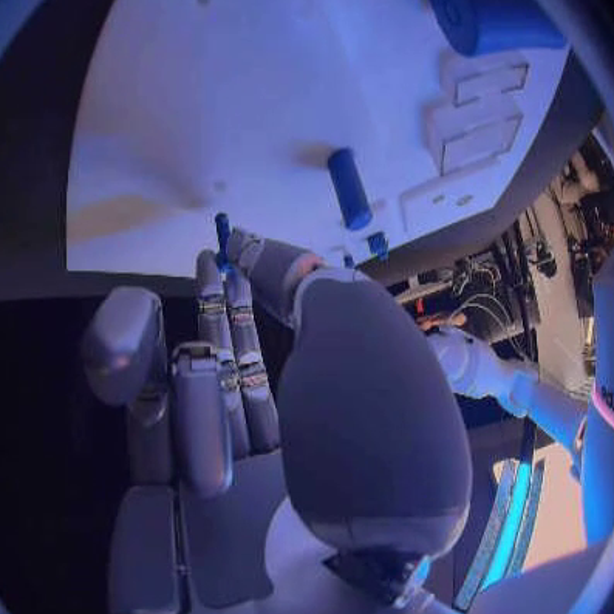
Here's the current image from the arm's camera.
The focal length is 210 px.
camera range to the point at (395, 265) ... 46.6 cm
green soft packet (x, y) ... No green soft packet in this image
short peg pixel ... (348, 187)
